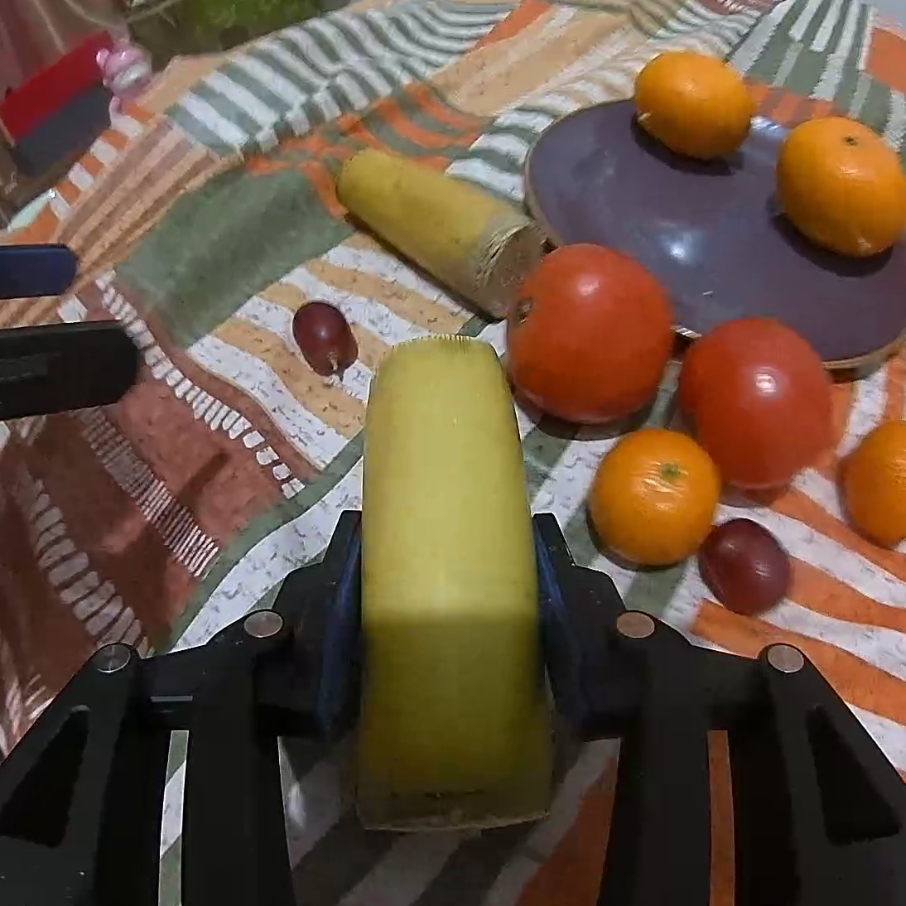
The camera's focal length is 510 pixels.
### The dark purple plate at 708,228 stays put; if you carried the striped patchwork cloth at 147,519 there, would you move it right or left across the image?
Options: left | right
right

### Taking the dark purple plate at 708,228 as reference, does the small dark red grape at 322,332 lie to the right or left of it in the picture?
Options: left | right
left

### Should the dark purple plate at 708,228 go down or up in the frame in order to reach the striped patchwork cloth at 147,519?
Options: up | down
down

### Is the small dark red grape too wide to grasp if the fingers open to 1.5 inches?
Options: Yes | No
No

### Which way in the image, up or down, should the robot move the striped patchwork cloth at 147,519 to put it at the small dark red grape?
Options: up | down
up

